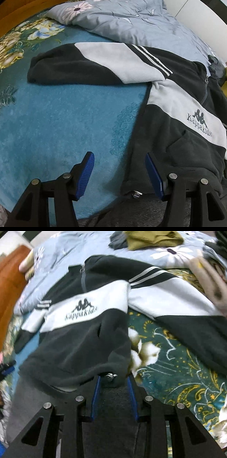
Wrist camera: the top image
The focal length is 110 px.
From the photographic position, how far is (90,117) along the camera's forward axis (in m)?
0.22

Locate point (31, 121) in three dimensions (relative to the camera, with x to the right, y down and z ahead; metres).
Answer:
(-0.164, 0.013, 0.183)

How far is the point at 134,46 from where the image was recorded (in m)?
0.29

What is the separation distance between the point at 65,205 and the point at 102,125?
0.17 meters

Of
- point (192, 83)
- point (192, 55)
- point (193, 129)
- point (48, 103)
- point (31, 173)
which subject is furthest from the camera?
point (192, 55)

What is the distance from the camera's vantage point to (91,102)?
0.23 meters

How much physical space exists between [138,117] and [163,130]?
0.06 meters

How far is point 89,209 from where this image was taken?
145 millimetres

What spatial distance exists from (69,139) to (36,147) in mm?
71

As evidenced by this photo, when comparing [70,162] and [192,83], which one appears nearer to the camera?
[70,162]

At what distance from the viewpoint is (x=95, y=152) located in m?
0.19

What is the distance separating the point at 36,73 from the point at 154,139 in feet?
0.97

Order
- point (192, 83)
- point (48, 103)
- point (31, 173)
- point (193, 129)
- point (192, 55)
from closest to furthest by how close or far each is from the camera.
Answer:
1. point (31, 173)
2. point (48, 103)
3. point (193, 129)
4. point (192, 83)
5. point (192, 55)

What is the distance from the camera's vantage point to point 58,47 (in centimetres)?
22.6

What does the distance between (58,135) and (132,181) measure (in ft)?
0.50

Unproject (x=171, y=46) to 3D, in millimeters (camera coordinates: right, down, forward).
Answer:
(224, -270, 344)

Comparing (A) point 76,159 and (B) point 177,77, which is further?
(B) point 177,77

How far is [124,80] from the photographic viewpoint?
24.4cm

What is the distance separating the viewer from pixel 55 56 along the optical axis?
0.23m

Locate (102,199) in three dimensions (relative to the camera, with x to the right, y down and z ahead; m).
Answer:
(-0.021, 0.153, 0.160)

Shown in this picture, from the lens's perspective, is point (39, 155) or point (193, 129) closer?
point (39, 155)

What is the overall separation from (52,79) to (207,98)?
0.49m

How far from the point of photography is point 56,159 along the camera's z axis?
0.17 m
